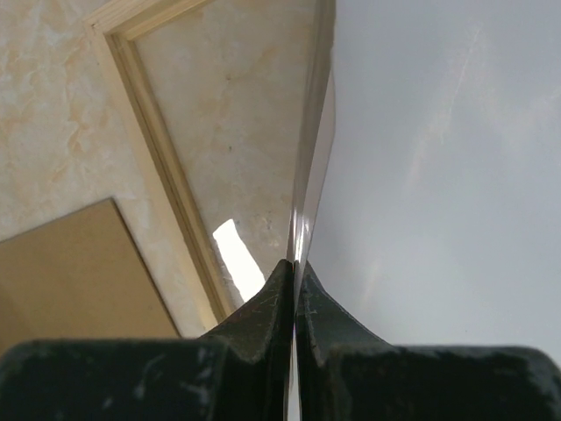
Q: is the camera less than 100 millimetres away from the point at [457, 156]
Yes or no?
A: no
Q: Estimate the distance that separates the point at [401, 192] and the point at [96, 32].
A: 225 millimetres
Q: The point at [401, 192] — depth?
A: 237 millimetres
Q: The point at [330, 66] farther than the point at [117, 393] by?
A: 199 millimetres
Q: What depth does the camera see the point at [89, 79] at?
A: 294 millimetres
